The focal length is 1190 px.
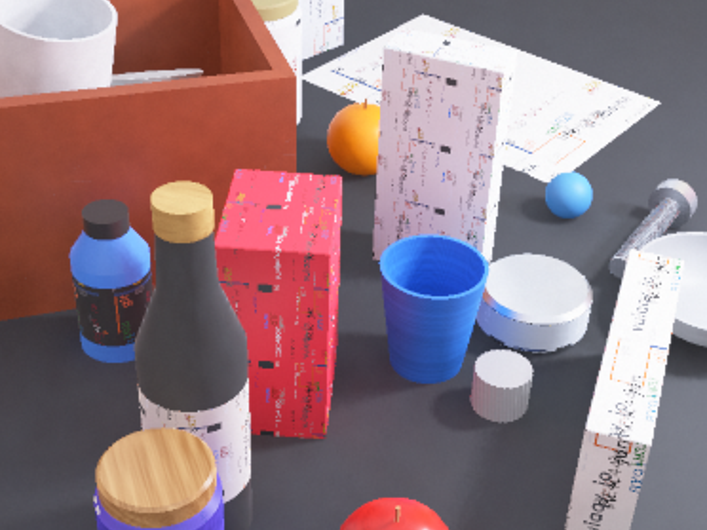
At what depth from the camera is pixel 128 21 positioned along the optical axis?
3.204ft

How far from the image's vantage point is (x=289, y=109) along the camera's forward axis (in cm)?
85.0

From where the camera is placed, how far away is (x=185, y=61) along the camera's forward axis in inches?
39.82

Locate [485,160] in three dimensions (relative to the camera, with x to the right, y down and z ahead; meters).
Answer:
(0.096, -0.076, 0.866)

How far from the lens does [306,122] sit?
3.706 ft

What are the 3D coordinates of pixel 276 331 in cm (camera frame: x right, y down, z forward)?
(-4.7, 4.1, 73.6)

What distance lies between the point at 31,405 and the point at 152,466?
225 millimetres

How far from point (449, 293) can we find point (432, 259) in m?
0.029

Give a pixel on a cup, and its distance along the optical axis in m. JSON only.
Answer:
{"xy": [430, 321], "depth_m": 0.793}

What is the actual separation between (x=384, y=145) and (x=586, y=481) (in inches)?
12.47

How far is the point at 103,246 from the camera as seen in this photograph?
2.618ft

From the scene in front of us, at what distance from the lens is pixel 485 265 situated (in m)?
0.810

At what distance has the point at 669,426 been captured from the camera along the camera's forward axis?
2.648ft

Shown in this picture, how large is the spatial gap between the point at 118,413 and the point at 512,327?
0.279 metres

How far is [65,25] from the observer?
0.888m

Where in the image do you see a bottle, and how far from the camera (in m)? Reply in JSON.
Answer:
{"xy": [196, 348], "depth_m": 0.622}
